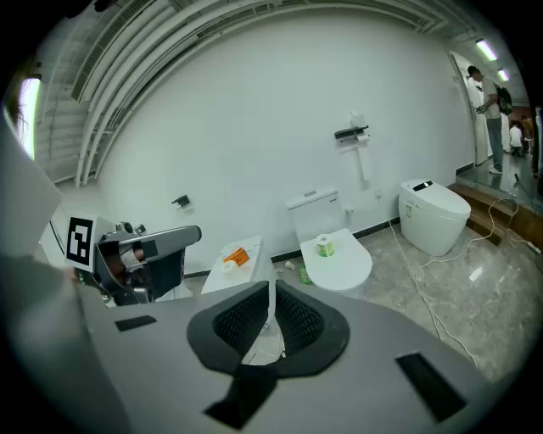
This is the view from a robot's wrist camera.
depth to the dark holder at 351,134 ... 0.861 m
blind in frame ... No
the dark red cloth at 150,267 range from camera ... Not in frame
